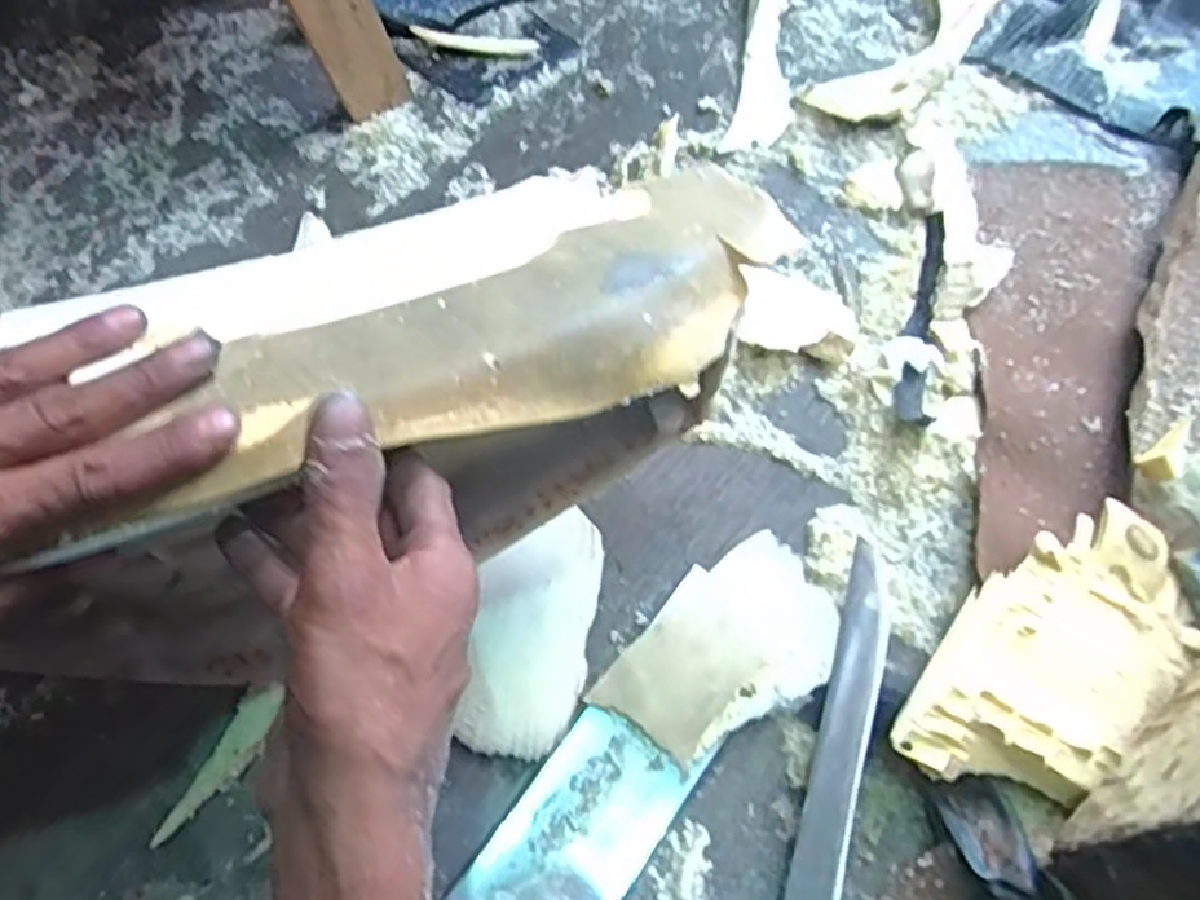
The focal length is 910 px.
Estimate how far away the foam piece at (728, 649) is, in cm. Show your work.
Edges: (800, 557), (647, 737)
Physical size ~ 14.2 cm
Apparent size = sqrt((800 - 647)**2 + (737 - 557)**2) = 236 px
Depth = focal length * physical size / apparent size = 910 * 14.2 / 236 = 54.8 cm
